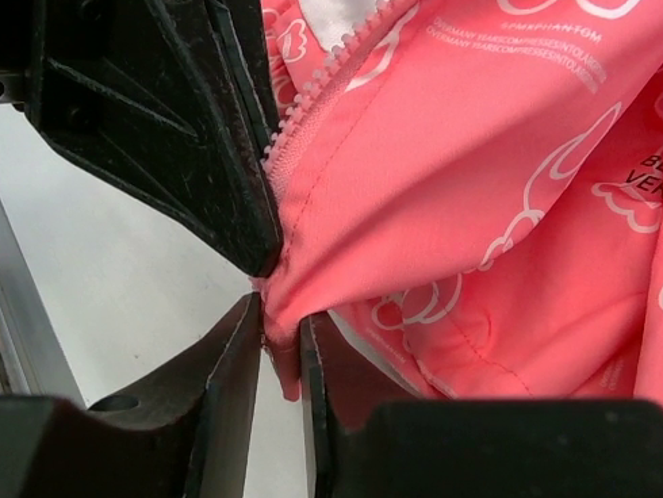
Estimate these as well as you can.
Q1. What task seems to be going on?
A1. The gripper seems to be handling a pink cloth item with a zipper.

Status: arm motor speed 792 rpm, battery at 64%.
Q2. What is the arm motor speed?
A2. 792 rpm

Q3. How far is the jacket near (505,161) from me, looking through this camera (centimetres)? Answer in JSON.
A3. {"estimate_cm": 14}

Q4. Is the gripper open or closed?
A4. Closed

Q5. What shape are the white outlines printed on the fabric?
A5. They are rounded and puffy, like clouds.

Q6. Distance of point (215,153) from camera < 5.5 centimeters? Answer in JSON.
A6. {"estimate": false}

